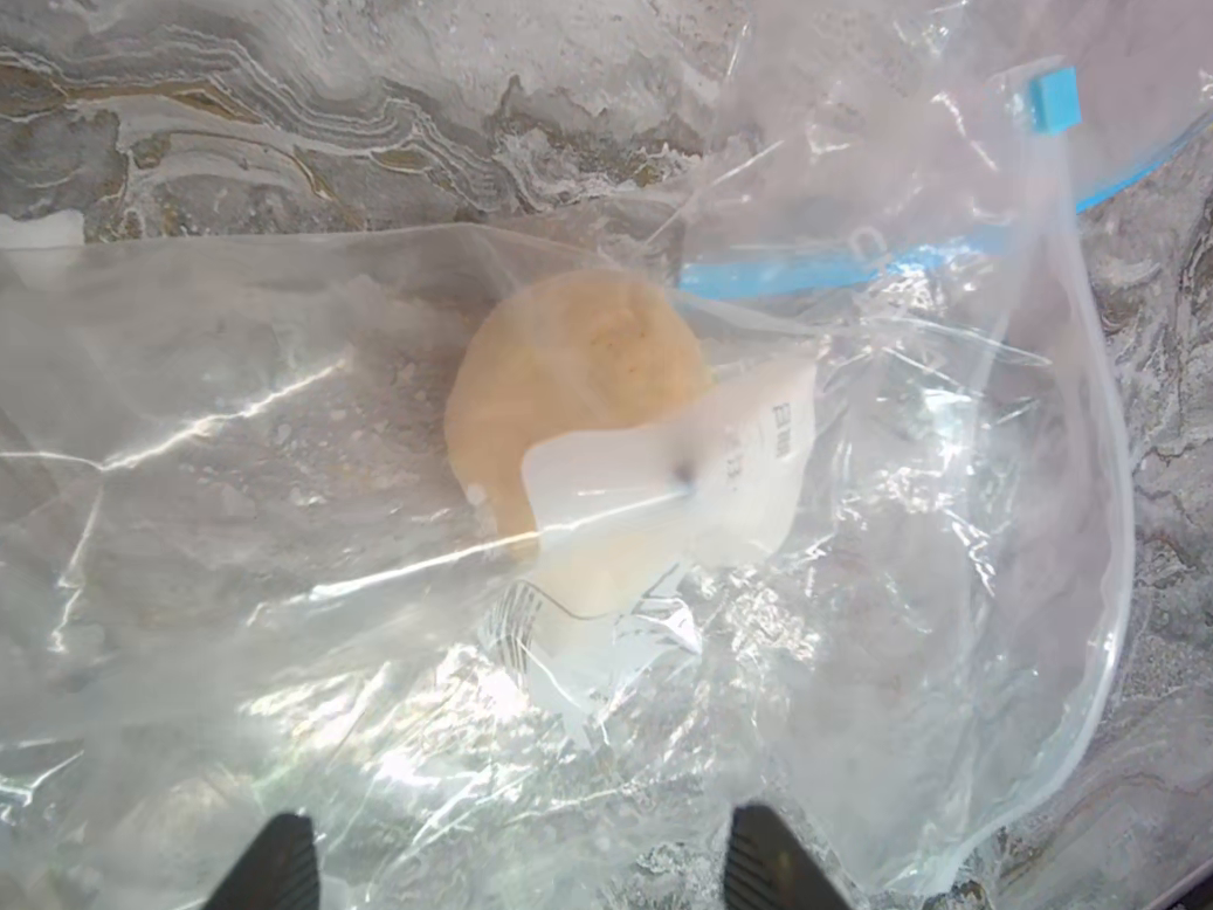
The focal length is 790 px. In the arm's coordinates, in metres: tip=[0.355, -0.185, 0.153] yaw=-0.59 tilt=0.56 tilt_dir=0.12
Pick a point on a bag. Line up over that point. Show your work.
Bag: at (18, 501)
Spot straight below the gripper: (311, 536)
Gap right in the image ≈ -0.069 m
Gap up in the image ≈ 0.017 m
Image right, in the arm's axes = (cos(yaw), sin(yaw)) = (cos(-0.59), sin(-0.59)) = (0.831, -0.556)
Image up, in the arm's axes = (-sin(yaw), cos(yaw)) = (0.556, 0.831)
Move = gap right × image right + gap up × image up = -0.069 × (0.831, -0.556) + 0.017 × (0.556, 0.831) = (-0.048, 0.052) m
New position = tip + move = (0.355, -0.185) + (-0.048, 0.052) = (0.307, -0.133) m
Distance to move = √((-0.048)² + 0.052²) = 0.071 m
Lined up before moving (within 0.02 m)? 0.071 ≥ 0.02, so no
